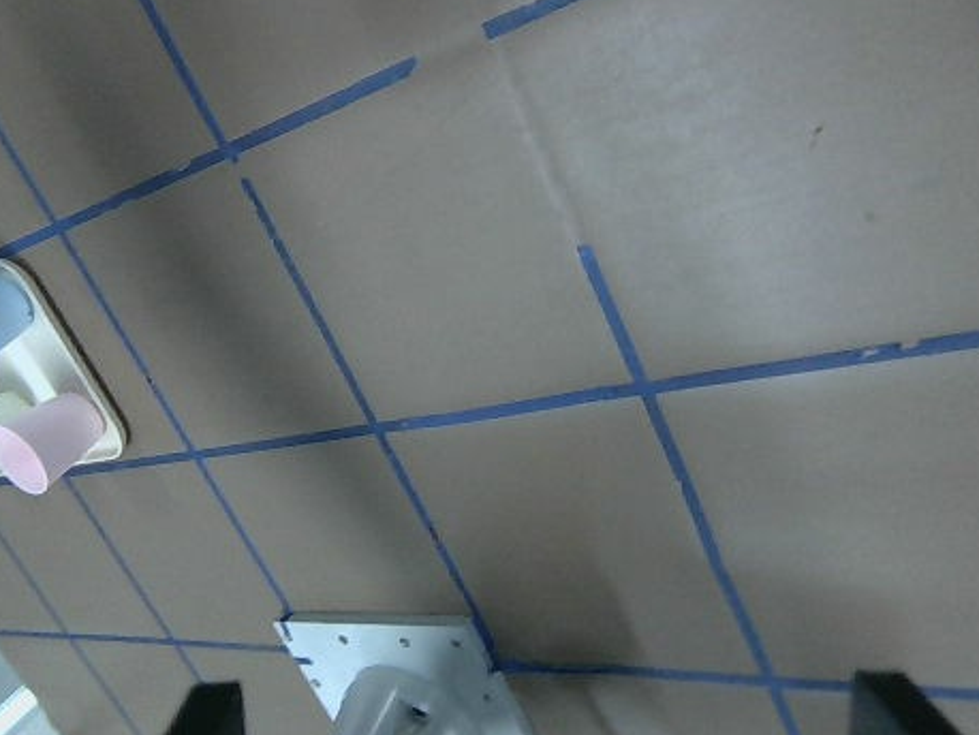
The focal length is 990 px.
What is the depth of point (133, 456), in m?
0.989
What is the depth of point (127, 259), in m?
0.833
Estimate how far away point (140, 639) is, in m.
1.196
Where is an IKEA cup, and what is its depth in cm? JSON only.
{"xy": [48, 439], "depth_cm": 91.5}
